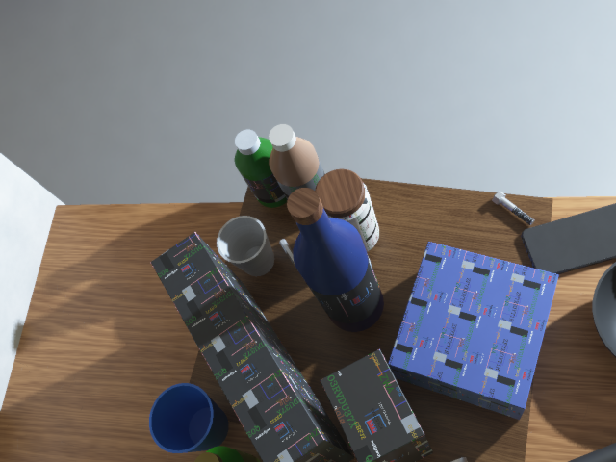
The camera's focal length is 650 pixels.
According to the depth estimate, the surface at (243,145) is 822 millimetres from the camera.
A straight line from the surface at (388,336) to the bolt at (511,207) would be 233 millimetres long.
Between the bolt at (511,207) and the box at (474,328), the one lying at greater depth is the bolt.
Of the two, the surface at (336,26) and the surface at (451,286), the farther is the surface at (336,26).
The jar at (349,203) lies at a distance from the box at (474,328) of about 200 millimetres.
